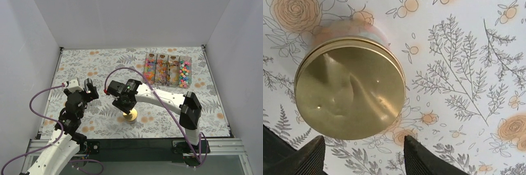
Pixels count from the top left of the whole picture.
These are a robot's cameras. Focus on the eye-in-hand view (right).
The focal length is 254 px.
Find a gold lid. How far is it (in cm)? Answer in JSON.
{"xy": [350, 89], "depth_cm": 18.2}
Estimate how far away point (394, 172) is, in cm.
34.9
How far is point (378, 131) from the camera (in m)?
0.207
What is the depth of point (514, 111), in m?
0.303
